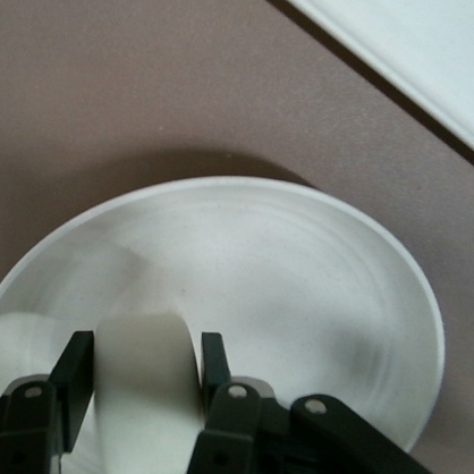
horizontal and vertical fingertip correction for the plate at column 320, row 304 ... 73mm right, 19mm up
